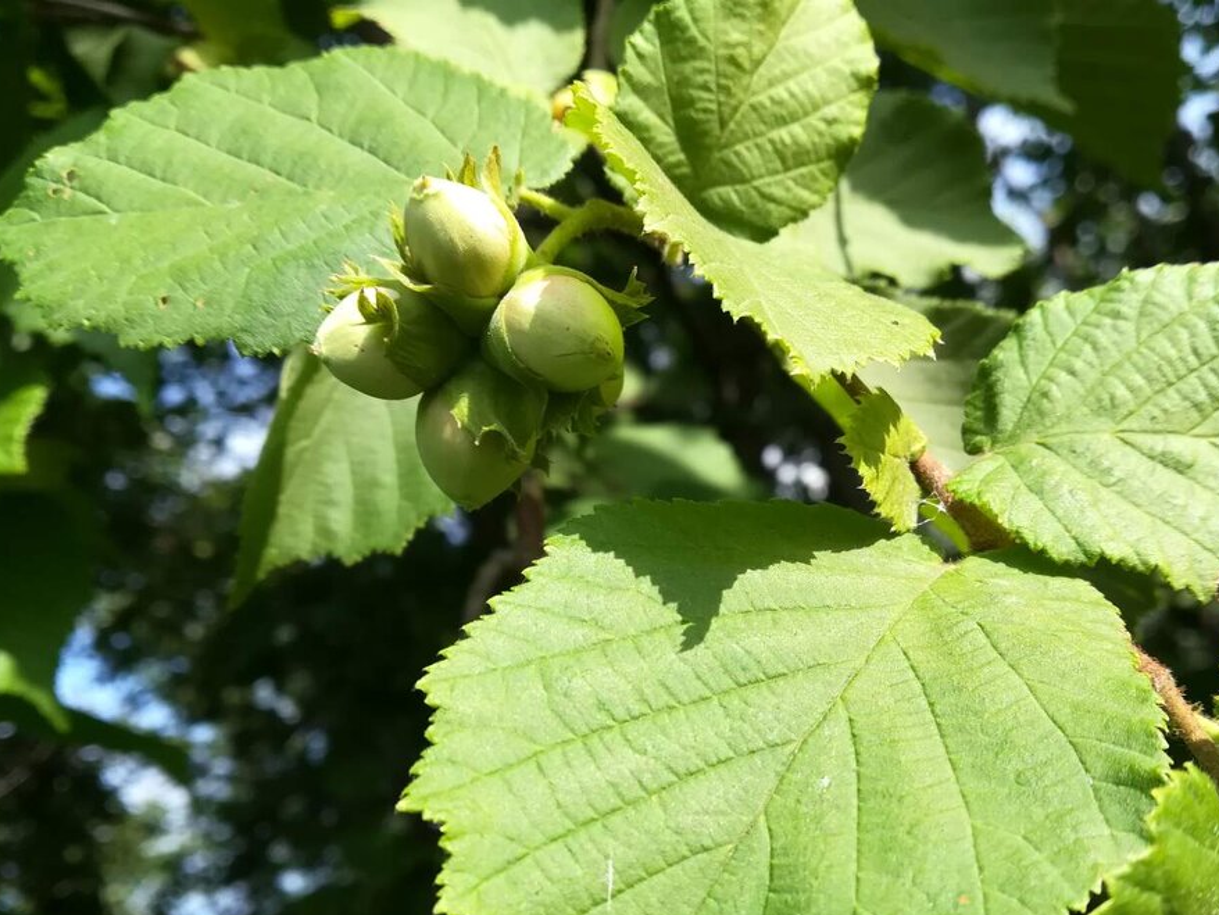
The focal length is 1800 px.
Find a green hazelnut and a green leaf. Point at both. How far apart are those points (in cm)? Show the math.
Green hazelnut: at (388, 342), depth ≈ 20.6 cm
Green leaf: at (769, 789), depth ≈ 18.7 cm
Offset in the image plane ≈ 6.5 cm
Depth offset = 20.6 - 18.7 = 1.9 cm
Distance = √(offset in the image plane² + depth offset²) = √(6.5² + 1.9²) = 6.8 cm
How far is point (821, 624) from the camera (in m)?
0.202
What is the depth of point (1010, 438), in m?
0.229
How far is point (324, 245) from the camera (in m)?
0.229
